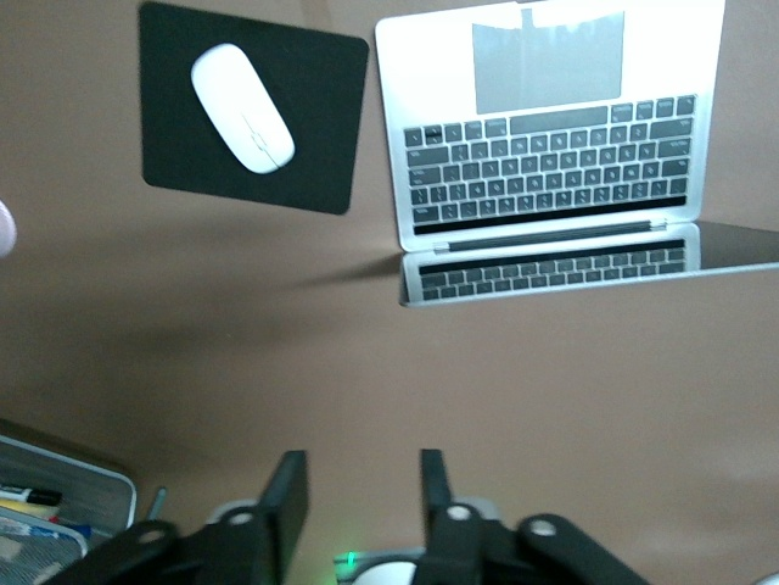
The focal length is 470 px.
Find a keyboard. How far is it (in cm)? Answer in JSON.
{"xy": [601, 159], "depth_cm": 45.2}
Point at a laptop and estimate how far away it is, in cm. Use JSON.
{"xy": [550, 122], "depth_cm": 44.1}
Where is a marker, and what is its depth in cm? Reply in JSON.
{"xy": [41, 499], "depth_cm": 54.7}
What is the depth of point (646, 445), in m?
0.576
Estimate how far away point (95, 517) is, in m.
0.565
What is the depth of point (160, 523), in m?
0.112
